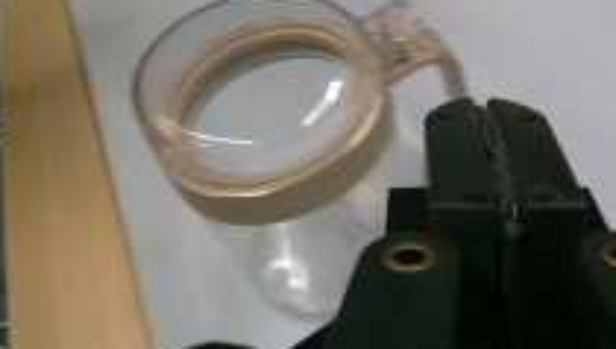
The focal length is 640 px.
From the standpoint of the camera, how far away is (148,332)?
0.960 ft

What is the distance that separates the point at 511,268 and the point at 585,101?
0.25 metres

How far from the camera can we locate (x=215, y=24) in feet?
0.81

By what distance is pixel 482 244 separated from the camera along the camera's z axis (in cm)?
7.7

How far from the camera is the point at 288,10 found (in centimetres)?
24.2

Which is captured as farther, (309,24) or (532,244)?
(309,24)

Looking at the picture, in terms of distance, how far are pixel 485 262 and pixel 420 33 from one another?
152 mm

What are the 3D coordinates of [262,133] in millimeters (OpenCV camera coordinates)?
(-14, -14, 215)

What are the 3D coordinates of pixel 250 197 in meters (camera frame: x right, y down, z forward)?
(-0.016, 0.006, 0.196)

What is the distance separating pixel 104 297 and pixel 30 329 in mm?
34

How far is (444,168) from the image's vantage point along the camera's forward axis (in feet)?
0.28

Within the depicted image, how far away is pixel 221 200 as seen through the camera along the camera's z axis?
0.20 metres

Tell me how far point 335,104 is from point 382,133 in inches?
0.76

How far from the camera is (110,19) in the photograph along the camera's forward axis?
1.407 feet

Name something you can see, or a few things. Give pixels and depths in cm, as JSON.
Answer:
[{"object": "jar", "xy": [259, 98], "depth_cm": 23.0}]

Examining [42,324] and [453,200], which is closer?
[453,200]

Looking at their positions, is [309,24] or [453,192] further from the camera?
[309,24]

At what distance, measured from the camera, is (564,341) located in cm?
7.4
